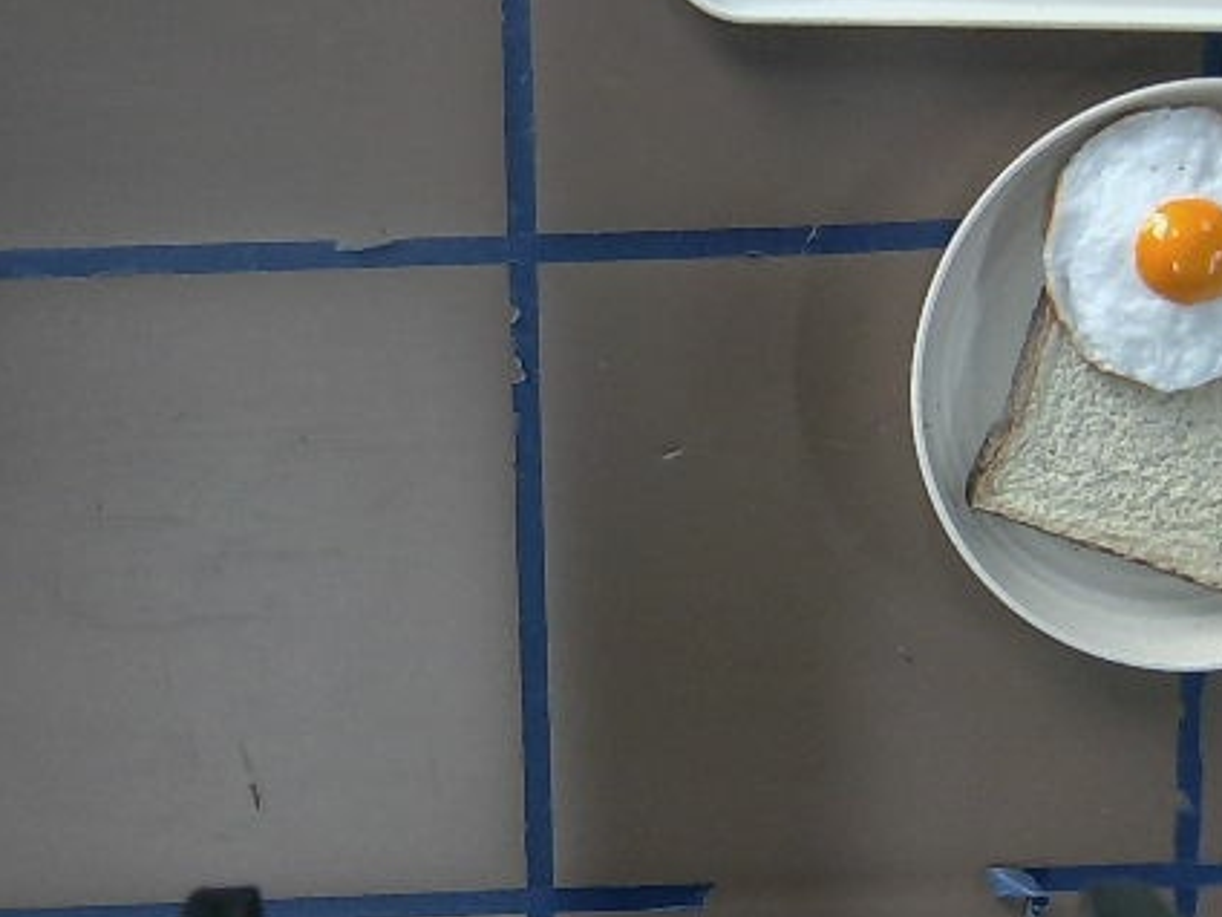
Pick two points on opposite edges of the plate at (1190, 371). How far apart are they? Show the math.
Real span ≈ 19.8 cm
Opposite edges: (1190, 82), (1190, 667)
Apparent span = 667 − 82 = 585 px
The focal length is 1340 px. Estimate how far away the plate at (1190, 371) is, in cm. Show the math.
Distance from the camera = focal length × real span / apparent span = 1340 × 19.8 / 585 = 45.4 cm
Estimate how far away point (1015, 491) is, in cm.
45.7
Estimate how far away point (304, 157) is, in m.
0.46
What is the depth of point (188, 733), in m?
0.48
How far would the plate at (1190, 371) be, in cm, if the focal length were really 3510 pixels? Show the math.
Distance from the camera = focal length × real span / apparent span = 3510 × 19.8 / 585 = 118.8 cm
